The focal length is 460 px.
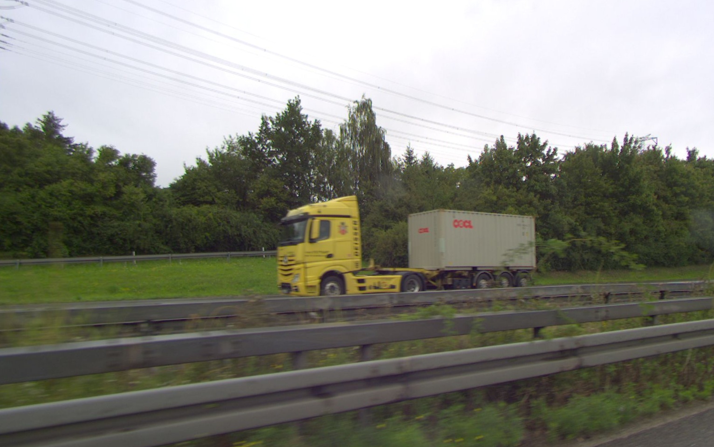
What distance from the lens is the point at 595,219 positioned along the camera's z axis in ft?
137

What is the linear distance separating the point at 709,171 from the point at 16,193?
81754 millimetres

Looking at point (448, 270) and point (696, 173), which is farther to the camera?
point (696, 173)

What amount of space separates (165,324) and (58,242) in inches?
1444

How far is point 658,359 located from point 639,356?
13.4 inches

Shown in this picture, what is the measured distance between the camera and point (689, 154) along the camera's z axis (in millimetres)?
65996

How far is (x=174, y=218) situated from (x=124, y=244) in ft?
14.4

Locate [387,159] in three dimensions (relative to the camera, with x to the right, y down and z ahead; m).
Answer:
(3.68, -7.30, 55.61)

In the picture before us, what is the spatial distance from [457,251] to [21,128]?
39.1 m

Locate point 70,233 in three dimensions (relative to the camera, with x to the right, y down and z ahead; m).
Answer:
(-22.43, 0.81, 36.57)

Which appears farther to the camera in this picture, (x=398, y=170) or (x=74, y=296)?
(x=398, y=170)

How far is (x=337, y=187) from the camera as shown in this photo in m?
53.5

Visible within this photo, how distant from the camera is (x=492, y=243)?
70.2 ft

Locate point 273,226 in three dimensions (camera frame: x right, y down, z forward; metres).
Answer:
(-8.42, 0.32, 46.74)

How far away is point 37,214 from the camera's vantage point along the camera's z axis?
114ft

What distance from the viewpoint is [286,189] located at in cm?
4835

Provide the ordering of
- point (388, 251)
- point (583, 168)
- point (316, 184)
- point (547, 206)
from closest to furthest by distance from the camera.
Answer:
point (388, 251), point (547, 206), point (583, 168), point (316, 184)

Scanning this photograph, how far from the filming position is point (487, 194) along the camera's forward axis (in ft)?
128

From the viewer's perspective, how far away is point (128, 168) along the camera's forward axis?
41918 millimetres

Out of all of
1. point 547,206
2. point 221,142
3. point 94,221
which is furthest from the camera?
point 221,142

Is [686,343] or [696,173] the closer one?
[686,343]

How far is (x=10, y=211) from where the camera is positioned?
33.7m

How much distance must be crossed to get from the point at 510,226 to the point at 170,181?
36205 millimetres
